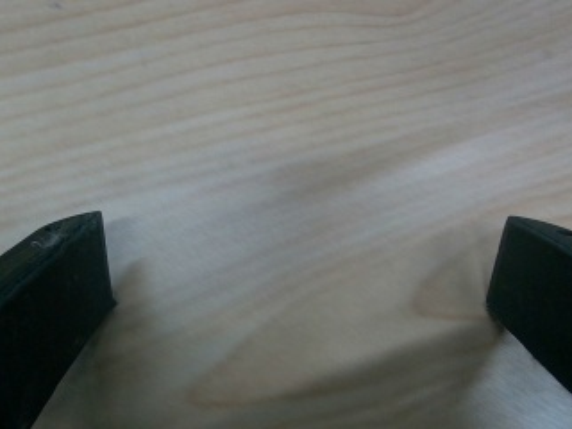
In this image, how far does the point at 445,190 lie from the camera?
11.1cm

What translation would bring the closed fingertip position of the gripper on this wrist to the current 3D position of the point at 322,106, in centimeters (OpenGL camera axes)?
(0.8, 4.0, -0.8)

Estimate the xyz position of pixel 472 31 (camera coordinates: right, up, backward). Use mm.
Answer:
(65, 64, -138)

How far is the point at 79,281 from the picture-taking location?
7.1cm

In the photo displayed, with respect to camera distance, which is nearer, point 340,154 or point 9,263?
point 9,263

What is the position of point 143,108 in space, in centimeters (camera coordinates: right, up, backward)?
(-4.4, 3.3, -11.6)

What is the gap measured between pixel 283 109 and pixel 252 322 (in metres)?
0.064

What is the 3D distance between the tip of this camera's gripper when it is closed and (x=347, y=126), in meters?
0.037

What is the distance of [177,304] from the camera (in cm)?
9.4

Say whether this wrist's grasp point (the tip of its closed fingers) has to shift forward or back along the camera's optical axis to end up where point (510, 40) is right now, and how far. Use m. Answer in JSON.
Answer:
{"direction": "forward", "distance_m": 0.024}

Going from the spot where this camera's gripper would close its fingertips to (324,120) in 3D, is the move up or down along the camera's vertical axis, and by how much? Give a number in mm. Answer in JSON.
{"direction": "up", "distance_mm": 35}

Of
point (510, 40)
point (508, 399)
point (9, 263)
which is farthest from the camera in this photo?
point (510, 40)

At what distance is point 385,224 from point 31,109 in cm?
11.1

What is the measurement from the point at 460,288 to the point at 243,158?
6.7 centimetres

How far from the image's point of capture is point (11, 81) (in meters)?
0.117

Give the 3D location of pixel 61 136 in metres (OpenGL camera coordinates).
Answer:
(-0.067, 0.023, -0.110)

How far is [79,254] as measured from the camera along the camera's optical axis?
7.1cm

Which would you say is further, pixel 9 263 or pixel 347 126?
pixel 347 126

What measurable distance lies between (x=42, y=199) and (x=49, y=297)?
2.00 inches

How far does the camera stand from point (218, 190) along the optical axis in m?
0.107

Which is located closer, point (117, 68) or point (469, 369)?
point (469, 369)

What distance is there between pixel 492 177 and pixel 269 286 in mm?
71

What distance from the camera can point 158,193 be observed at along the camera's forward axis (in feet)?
0.345

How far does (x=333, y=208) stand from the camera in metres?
0.107

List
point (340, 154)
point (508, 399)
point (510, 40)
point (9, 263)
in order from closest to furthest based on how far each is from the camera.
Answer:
1. point (9, 263)
2. point (508, 399)
3. point (340, 154)
4. point (510, 40)

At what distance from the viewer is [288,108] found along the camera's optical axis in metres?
0.120

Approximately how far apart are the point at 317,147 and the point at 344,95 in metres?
0.022
